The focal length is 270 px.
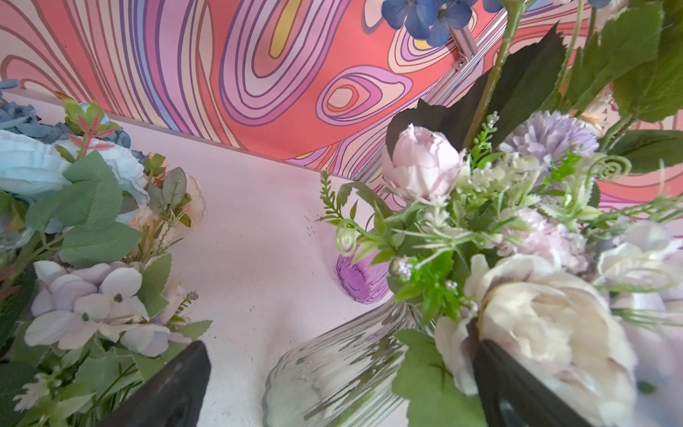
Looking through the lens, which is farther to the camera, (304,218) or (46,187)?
(304,218)

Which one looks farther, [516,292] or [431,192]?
[431,192]

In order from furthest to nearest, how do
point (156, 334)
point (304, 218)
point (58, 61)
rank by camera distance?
point (304, 218) > point (58, 61) > point (156, 334)

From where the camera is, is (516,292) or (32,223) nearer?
(516,292)

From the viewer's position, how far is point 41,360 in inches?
5.83

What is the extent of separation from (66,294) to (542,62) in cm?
31.3

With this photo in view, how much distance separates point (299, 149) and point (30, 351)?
1.891 feet

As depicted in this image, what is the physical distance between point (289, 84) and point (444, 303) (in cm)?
53.2

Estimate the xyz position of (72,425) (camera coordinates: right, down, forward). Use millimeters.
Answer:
(-162, 119, 170)

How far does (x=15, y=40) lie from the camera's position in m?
0.314

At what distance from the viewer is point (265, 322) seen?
349 millimetres

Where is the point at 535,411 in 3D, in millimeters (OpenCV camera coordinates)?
(45, 43, 66)

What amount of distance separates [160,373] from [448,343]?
0.305 feet

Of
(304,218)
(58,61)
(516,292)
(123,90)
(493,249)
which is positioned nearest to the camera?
(516,292)

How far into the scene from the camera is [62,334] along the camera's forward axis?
0.149m

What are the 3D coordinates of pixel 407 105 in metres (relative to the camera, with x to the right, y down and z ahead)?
(0.186, -0.287, 0.765)

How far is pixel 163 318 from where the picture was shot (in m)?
0.190

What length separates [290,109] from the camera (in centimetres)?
58.3

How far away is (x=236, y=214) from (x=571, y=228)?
40.7cm

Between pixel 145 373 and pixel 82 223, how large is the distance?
3.96 inches

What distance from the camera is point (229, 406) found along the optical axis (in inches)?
10.62

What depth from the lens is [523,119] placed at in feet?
0.541

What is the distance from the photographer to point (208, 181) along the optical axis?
438 mm
